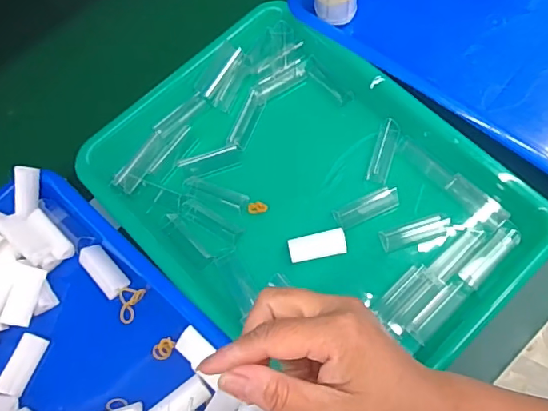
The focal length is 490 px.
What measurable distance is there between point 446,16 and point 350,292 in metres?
0.290

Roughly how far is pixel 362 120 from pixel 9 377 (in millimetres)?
352

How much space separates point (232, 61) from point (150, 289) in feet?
0.718

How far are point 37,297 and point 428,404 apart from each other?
0.983 feet

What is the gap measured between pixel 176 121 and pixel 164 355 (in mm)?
204

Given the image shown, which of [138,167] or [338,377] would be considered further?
[138,167]

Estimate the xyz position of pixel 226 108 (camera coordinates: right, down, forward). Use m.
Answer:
(-0.044, -0.089, 0.456)

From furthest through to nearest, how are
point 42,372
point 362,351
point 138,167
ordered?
point 138,167 → point 42,372 → point 362,351

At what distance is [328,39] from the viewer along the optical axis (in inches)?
17.82

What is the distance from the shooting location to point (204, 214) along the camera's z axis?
0.416m

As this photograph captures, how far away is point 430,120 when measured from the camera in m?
0.414

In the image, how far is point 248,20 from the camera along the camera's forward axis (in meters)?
0.462

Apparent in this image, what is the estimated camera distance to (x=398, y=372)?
0.774ft

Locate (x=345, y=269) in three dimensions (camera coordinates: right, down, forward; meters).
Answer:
(0.058, 0.051, 0.392)

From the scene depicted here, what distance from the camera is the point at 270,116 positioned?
454 mm

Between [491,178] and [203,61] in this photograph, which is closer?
[491,178]

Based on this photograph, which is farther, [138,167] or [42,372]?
[138,167]

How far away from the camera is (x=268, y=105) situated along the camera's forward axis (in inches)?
17.86

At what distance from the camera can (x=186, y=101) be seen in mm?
453

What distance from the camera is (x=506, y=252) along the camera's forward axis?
0.377 metres

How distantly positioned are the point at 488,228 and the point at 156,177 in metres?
0.280

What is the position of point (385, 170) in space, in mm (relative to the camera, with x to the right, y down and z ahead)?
(95, -30, 417)

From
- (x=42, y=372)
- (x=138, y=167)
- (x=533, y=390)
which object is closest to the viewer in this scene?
(x=42, y=372)
